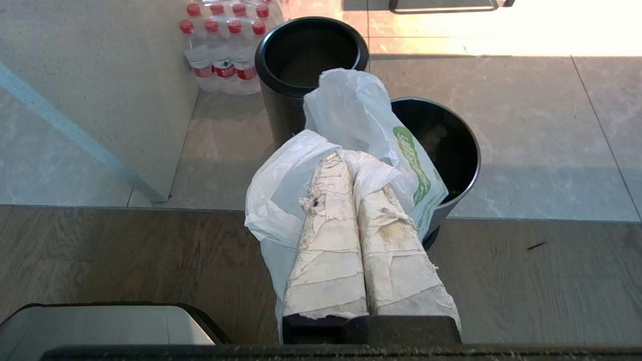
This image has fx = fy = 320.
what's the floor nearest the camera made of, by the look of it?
wood or wood-look planks
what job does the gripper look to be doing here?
It seems to be handling a white plastic bag near two dark bins.
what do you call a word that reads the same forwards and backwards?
a palindrome
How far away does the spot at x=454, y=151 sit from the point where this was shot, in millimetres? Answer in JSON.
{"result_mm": 560}
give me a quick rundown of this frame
Looking down at two gripper fingers wrapped in worn white tape next to a white plastic bag, with two dark open cylinders and a pack of red-capped bottles on the floor behind.
